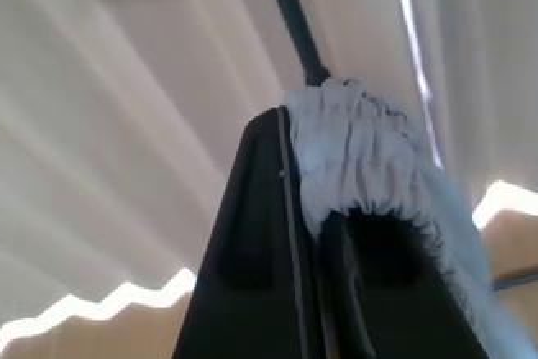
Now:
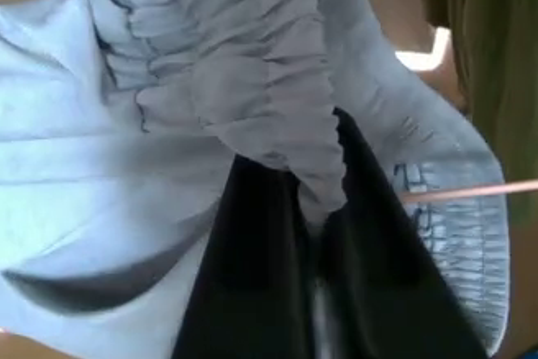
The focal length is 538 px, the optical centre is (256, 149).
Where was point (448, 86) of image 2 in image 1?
out of view
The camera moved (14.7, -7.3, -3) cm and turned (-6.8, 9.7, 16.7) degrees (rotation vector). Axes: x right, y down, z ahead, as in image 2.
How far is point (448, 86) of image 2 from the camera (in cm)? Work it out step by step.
In image 1: out of view, so can't triangulate
Depth: about 125.7 cm
